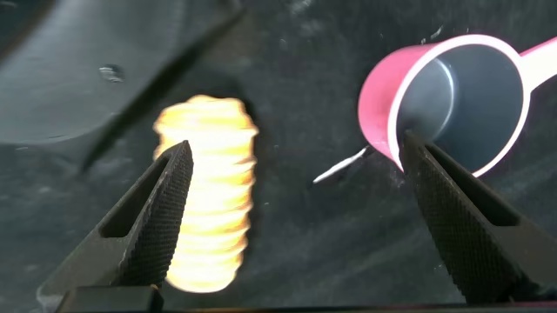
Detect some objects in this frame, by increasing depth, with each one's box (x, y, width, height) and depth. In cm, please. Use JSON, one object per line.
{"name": "yellow ridged object", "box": [154, 96, 104, 197], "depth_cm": 18.4}
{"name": "pink measuring cup", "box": [359, 35, 198, 141], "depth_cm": 19.4}

